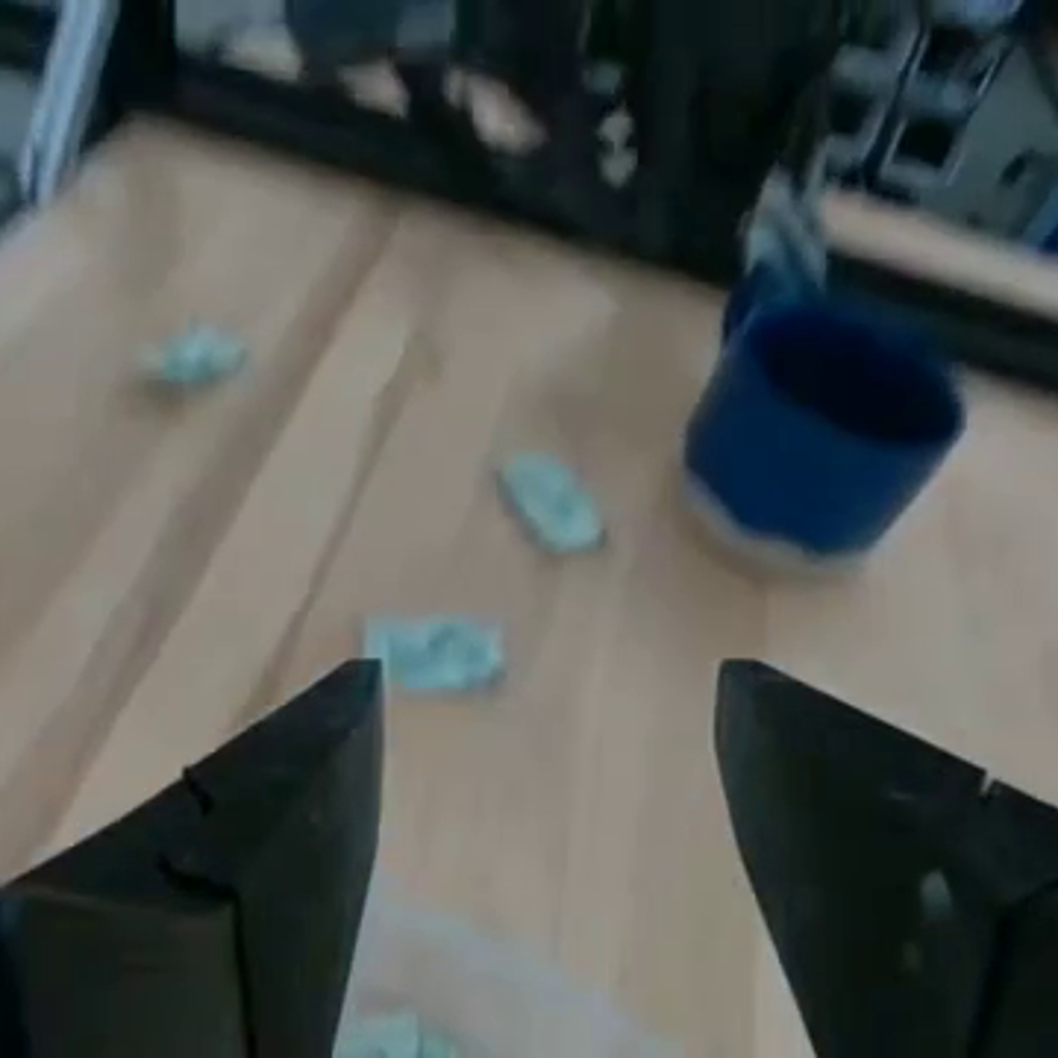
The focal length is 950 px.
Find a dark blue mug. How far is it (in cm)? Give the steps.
Pixel: (765, 468)
Opposite edges: (780, 557), (863, 315)
Apparent size = √((863 − 780)² + (557 − 315)²) = 256 px
Physical size ≈ 11.6 cm
Depth = focal length × physical size / apparent size = 950 × 11.6 / 256 = 43.0 cm
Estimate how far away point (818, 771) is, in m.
0.080
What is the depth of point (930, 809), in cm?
6.8
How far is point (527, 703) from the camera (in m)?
0.366
